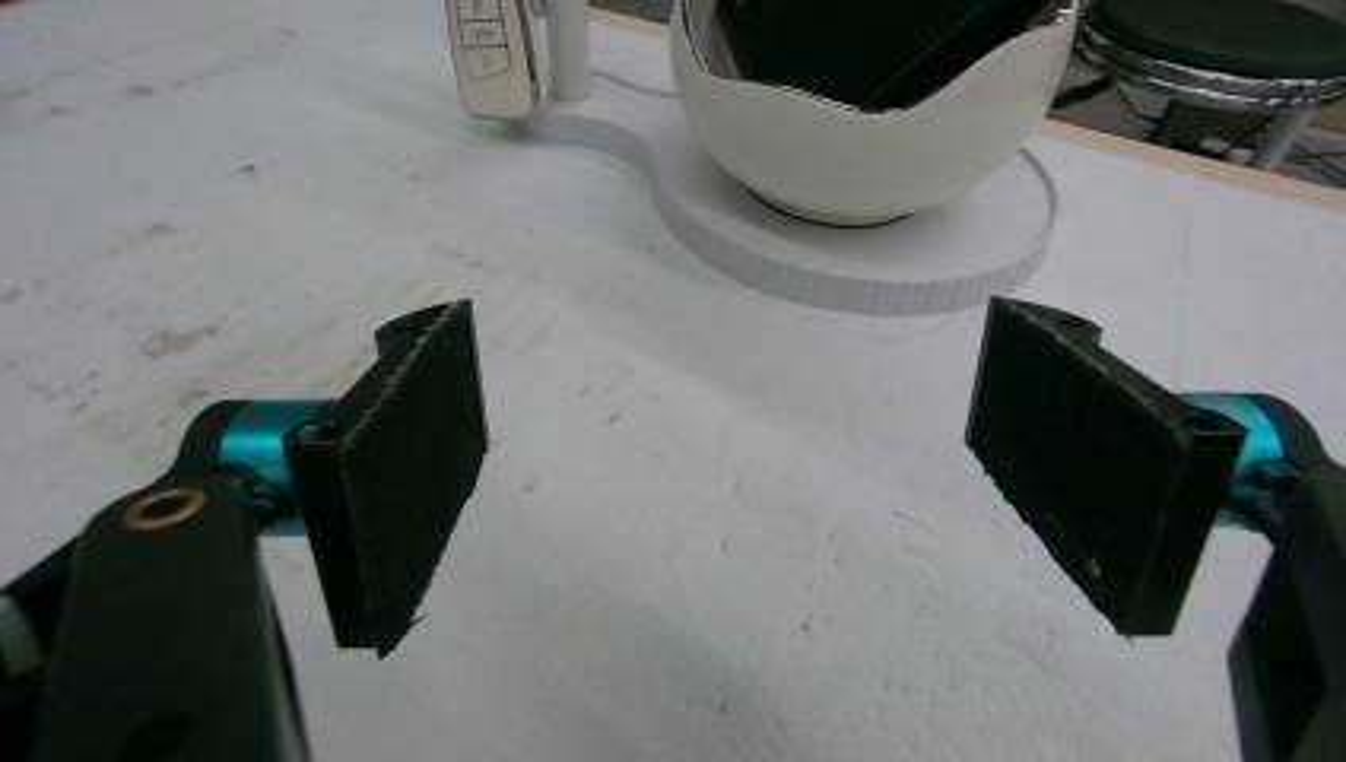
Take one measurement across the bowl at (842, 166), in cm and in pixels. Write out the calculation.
Physical size: about 11.8 cm
Opposite edges: (684, 112), (1046, 112)
Size in pixels = 1046 - 684 = 362 px
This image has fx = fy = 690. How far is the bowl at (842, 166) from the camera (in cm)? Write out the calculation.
Depth = focal length * physical size / size in pixels = 690 * 11.8 / 362 = 22.5 cm
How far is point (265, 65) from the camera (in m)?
0.386
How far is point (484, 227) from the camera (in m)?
0.271
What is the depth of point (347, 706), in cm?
14.2
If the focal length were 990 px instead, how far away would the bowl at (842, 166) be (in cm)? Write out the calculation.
Depth = focal length * physical size / size in pixels = 990 * 11.8 / 362 = 32.3 cm
